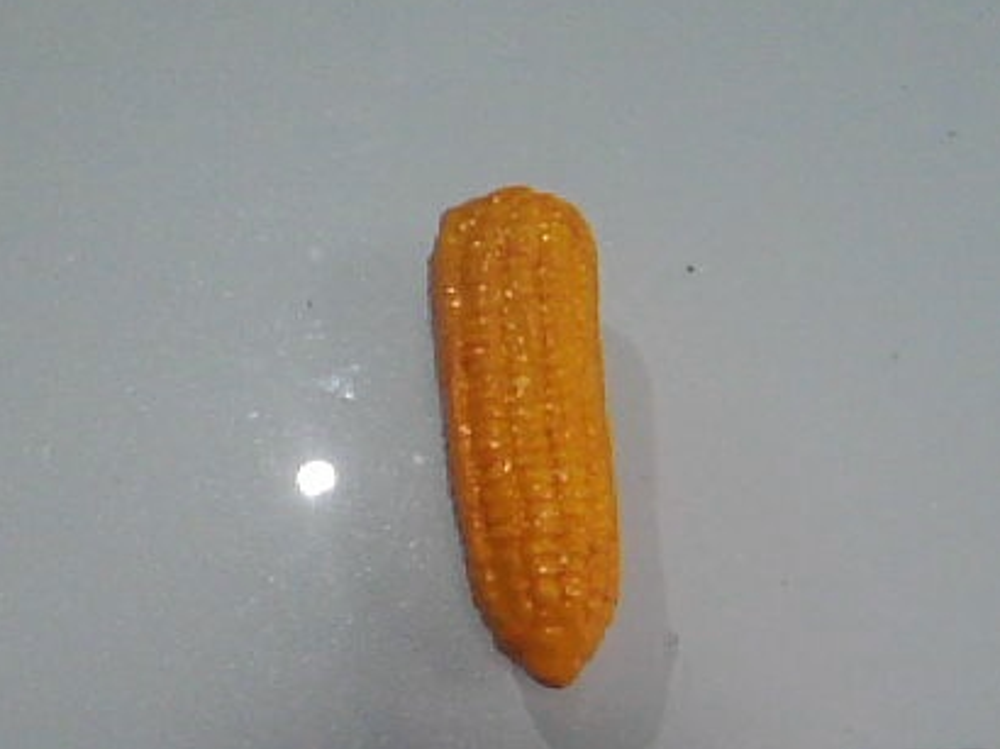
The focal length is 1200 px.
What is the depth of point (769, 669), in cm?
29.4
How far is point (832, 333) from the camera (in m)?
0.34
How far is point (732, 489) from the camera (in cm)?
31.7
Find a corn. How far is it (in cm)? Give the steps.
Pixel: (513, 262)
Endpoints: (506, 188), (547, 684)
Size in the image = sqrt((547 - 506)^2 + (684 - 188)^2) = 498 px
Real size: about 13.0 cm
Depth = focal length * real size / size in the image = 1200 * 13.0 / 498 = 31.3 cm
